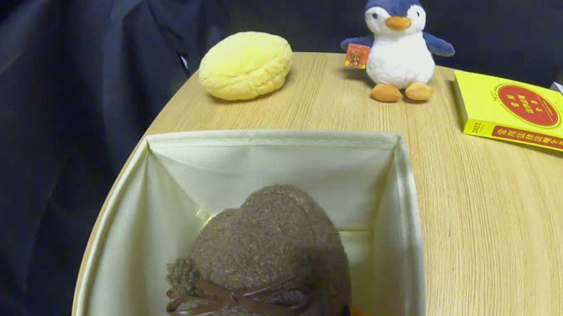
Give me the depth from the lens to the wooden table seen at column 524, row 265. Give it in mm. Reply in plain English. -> The wooden table seen at column 524, row 265 is at a depth of 216 millimetres.
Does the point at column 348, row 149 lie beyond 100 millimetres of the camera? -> Yes
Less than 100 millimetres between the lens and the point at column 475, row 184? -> No
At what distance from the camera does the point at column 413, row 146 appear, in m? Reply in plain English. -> The distance between the lens and the point at column 413, row 146 is 0.376 metres.
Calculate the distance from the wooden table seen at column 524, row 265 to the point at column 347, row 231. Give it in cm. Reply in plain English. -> The point at column 347, row 231 lies at a distance from the wooden table seen at column 524, row 265 of about 25.2 centimetres.
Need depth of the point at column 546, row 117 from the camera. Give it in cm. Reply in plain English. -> Measured from the camera, the point at column 546, row 117 is 30.7 centimetres away.
